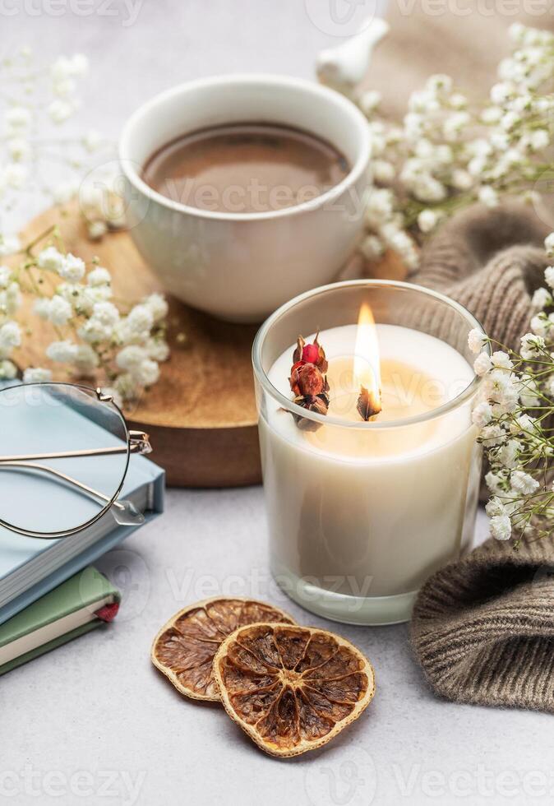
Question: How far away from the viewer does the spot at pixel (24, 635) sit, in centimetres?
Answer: 51.2

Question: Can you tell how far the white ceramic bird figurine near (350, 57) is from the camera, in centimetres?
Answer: 64.1

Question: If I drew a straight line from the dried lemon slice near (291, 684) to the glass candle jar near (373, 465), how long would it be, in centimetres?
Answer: 7.4

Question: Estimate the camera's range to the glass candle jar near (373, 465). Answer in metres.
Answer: 0.494

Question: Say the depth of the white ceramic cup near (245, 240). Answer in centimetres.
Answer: 56.7

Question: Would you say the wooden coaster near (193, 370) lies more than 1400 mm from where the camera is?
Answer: no

